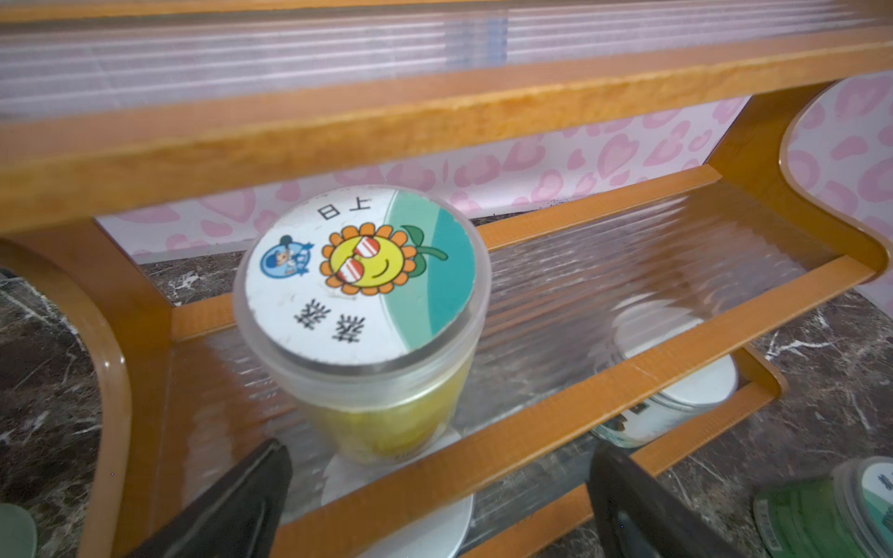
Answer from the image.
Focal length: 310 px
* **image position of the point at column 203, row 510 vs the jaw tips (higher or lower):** lower
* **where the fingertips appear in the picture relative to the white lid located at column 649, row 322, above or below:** below
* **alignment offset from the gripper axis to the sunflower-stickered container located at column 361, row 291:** 2.3 cm to the left and 4.2 cm up
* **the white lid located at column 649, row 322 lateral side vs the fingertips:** right
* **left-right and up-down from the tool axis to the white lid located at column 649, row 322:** 13.5 cm to the right and 2.5 cm down
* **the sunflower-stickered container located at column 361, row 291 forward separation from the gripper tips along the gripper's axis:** 2.1 cm
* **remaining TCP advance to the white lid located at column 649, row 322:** 10.2 cm
